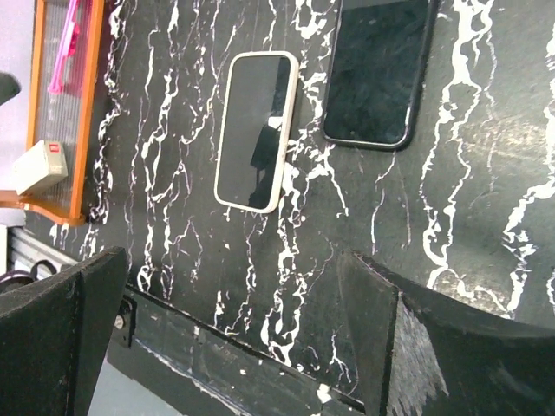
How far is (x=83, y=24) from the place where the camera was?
1.689 ft

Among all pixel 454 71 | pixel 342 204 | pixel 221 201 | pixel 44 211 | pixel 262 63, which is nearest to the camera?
pixel 454 71

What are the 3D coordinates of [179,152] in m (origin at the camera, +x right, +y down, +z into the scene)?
(-0.116, -0.065, 0.438)

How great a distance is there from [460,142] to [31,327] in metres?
0.283

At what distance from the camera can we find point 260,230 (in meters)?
0.378

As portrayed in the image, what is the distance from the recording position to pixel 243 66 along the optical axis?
38.2cm

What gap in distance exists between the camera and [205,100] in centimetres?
41.5

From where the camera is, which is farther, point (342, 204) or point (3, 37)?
point (3, 37)

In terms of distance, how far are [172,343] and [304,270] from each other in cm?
22.2

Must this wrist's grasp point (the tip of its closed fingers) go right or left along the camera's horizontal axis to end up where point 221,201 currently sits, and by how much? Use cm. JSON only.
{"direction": "left", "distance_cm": 4.1}

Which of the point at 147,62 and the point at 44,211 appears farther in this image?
the point at 44,211

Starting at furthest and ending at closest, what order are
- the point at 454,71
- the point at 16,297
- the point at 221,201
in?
the point at 221,201 → the point at 454,71 → the point at 16,297

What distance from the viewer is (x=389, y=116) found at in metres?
0.297

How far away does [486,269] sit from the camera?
27.3cm

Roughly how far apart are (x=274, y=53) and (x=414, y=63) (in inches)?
5.23

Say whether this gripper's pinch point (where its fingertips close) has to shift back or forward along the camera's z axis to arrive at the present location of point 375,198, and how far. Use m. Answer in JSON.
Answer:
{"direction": "forward", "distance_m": 0.167}

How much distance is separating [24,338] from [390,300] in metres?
0.087

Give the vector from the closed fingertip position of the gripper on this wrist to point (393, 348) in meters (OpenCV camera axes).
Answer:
(0.048, 0.016, -0.052)

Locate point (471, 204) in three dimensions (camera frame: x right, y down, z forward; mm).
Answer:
(137, -2, 277)

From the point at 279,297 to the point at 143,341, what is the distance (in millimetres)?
240

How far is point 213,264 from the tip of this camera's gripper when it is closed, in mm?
275

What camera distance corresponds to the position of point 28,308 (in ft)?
0.265

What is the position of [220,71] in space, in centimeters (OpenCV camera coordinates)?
(-6.1, -14.6, 40.0)

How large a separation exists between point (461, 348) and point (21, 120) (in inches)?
33.00

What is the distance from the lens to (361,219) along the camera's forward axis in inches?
12.65

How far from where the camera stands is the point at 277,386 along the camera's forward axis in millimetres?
375

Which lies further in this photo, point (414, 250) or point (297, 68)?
point (297, 68)
